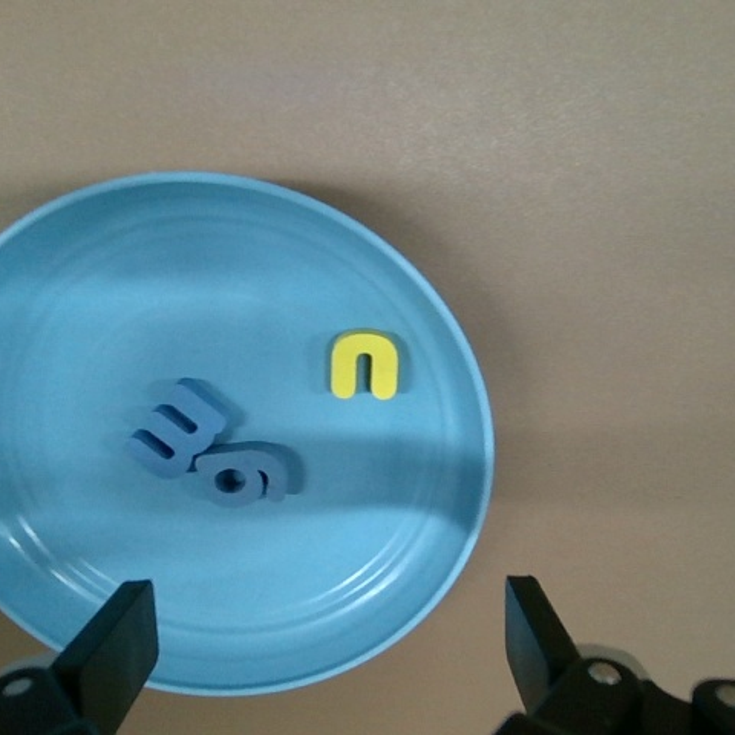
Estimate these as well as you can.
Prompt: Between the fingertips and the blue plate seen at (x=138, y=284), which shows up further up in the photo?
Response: the blue plate seen at (x=138, y=284)

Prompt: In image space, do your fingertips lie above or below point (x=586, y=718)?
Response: above

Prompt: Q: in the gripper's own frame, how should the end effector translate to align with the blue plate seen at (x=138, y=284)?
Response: 69 millimetres to the left and 84 millimetres up

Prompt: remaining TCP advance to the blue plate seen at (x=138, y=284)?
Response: 50 millimetres

